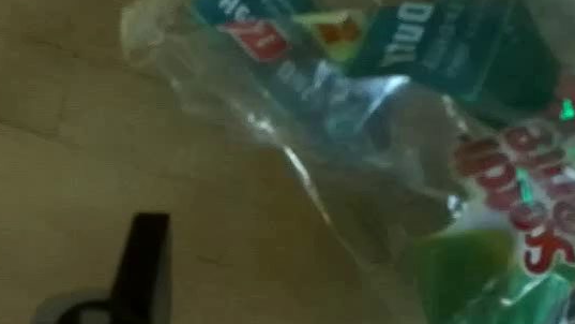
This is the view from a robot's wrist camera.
Prompt: ok so the point at column 329, row 220 and the point at column 149, row 308, which one is further away from the camera in this shot
A) the point at column 149, row 308 B) the point at column 329, row 220
Response: B)

Prompt: Tell me the distance from the viewpoint to the point at column 127, row 221.
A) 30.9 cm B) 19.9 cm
Response: B)

Prompt: Is the point at column 499, row 266 out past 7 cm from the camera?
A) No B) Yes
Response: B)

Prompt: Could you estimate how far the point at column 381, row 248 is from the camera?
A) 9.7 cm B) 40.0 cm C) 19.7 cm
Response: C)

Prompt: Give me the depth of the point at column 504, row 309.
A) 17.0 cm B) 8.7 cm
Response: A)

Prompt: Let me know the depth of the point at column 449, row 208.
A) 17.7 cm B) 28.2 cm
Response: A)

Prompt: Measure the point at column 127, row 221 to the point at column 504, row 309, straight line.
A) 9.3 cm B) 42.0 cm C) 19.7 cm D) 4.4 cm
Response: A)

